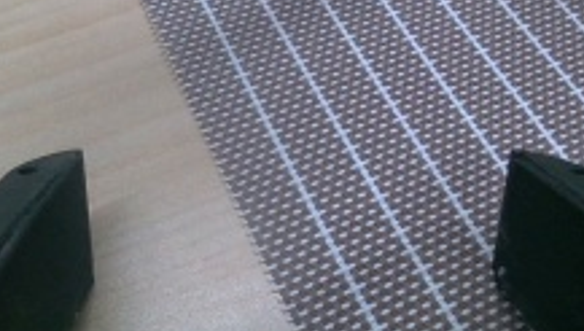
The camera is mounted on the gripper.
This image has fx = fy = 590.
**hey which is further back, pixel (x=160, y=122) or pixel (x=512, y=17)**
Pixel (x=512, y=17)

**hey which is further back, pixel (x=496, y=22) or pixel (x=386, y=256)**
Pixel (x=496, y=22)

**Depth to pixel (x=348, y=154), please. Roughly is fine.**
About 116 millimetres

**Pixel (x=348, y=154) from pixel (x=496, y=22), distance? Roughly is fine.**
About 50 millimetres

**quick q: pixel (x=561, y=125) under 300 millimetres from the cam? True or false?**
True

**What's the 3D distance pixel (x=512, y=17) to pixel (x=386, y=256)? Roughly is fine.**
About 67 millimetres

